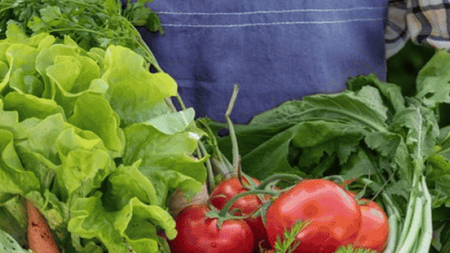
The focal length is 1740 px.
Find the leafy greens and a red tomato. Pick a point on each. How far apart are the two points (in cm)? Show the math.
Leafy greens: at (407, 158), depth ≈ 140.7 cm
Red tomato: at (318, 216), depth ≈ 128.8 cm
Difference in the image plane ≈ 8.5 cm
Depth difference = 140.7 − 128.8 = 11.9 cm
Distance = √(difference in the image plane² + depth difference²) = √(8.5² + 11.9²) = 14.6 cm
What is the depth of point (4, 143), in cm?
123.0
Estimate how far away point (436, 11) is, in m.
1.525
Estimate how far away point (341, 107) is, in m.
1.447
